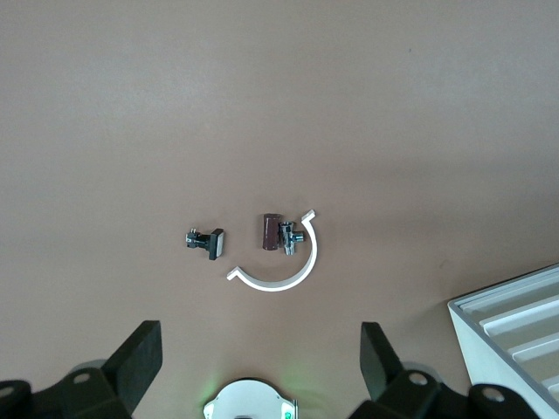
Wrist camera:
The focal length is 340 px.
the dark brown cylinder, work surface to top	1.1 inches
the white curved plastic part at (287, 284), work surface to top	1.0 inches
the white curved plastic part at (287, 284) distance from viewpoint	24.5 inches
